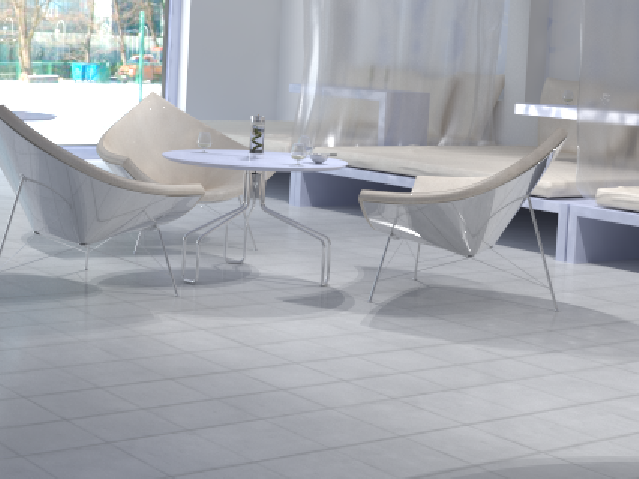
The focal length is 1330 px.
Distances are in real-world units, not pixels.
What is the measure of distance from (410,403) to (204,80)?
25.4ft

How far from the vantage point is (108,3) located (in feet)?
41.8

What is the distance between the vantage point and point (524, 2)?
975 cm

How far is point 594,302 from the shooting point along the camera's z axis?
593 centimetres

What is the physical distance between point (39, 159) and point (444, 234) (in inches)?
65.4

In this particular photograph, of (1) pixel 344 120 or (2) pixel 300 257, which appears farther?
(1) pixel 344 120

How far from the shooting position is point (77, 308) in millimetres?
5073

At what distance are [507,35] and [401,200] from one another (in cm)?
482

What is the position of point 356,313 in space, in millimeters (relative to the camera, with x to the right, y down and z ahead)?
(141, 286, 5350)

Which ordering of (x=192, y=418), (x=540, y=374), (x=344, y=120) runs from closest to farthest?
(x=192, y=418) → (x=540, y=374) → (x=344, y=120)

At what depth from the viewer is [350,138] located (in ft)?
29.2

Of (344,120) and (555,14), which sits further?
(555,14)

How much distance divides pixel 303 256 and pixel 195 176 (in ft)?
2.47

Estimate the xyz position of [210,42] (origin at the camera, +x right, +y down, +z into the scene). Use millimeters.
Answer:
(-941, -1705, 11453)

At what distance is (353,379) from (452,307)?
1.38 metres

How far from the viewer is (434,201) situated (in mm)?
5338

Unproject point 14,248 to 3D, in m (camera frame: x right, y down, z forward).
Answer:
(-1.47, 0.05, 6.34)

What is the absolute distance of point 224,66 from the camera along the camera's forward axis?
38.0ft

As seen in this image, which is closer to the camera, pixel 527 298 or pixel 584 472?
pixel 584 472

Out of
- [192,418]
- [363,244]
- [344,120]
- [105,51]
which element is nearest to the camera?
[192,418]

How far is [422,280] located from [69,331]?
203 cm

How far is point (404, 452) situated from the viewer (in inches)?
141

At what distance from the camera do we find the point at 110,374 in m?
4.14
